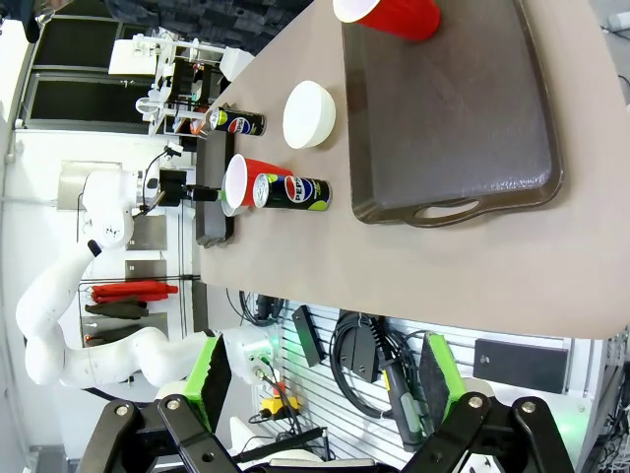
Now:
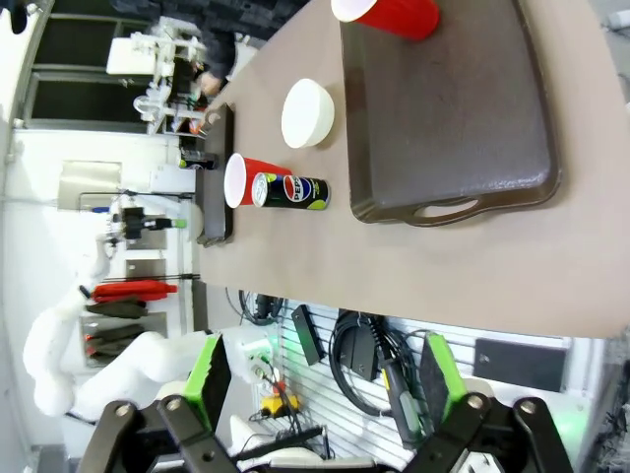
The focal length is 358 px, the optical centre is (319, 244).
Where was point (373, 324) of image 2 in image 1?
[374, 325]
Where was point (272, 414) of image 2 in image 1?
[272, 416]
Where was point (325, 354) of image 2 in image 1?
[325, 355]
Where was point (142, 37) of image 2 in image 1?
[143, 39]
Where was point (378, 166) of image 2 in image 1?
[379, 167]
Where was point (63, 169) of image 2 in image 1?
[62, 170]
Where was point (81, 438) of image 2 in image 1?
[80, 438]
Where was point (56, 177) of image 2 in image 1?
[56, 178]
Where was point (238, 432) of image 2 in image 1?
[238, 433]
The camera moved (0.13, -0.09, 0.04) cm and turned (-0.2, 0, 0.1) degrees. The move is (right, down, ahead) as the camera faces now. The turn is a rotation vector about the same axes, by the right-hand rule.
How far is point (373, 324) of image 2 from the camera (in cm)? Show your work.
Same point in image 1: (374, 325)
Lens distortion: small
Without the rotation = (374, 325) rotated by (0.2, 0, -0.1) degrees = (374, 324)
Disparity in x = 374 − 373 = 1 px, too small to triangulate
Depth ≈ 65.8 cm
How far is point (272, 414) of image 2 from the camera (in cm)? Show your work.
Same point in image 1: (272, 416)
Lens distortion: too large to triangulate
Depth ≈ 91.3 cm
